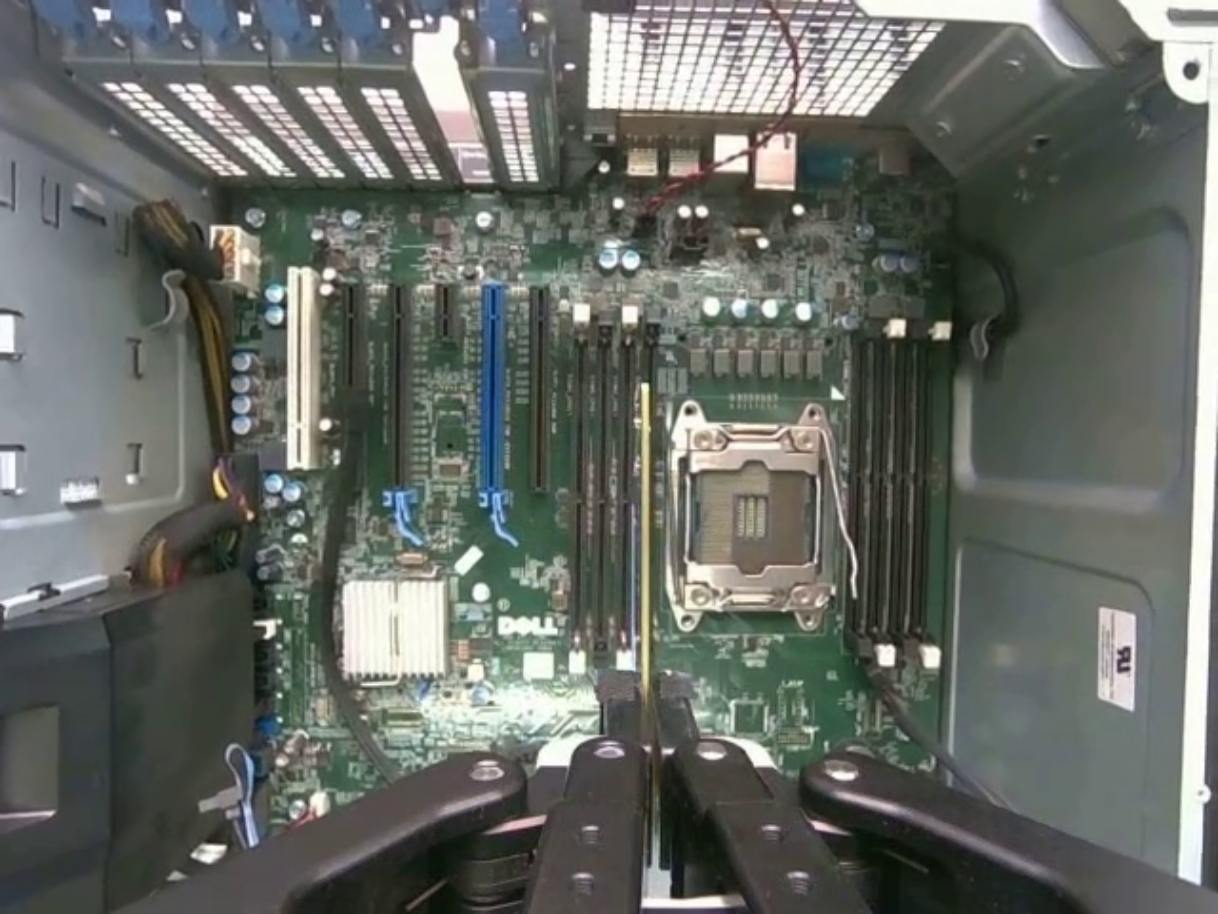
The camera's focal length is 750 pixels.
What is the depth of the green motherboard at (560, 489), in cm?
33.5
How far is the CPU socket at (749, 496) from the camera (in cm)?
33.7
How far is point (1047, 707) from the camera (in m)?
0.27
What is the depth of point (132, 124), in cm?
26.0
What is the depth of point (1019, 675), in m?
0.29
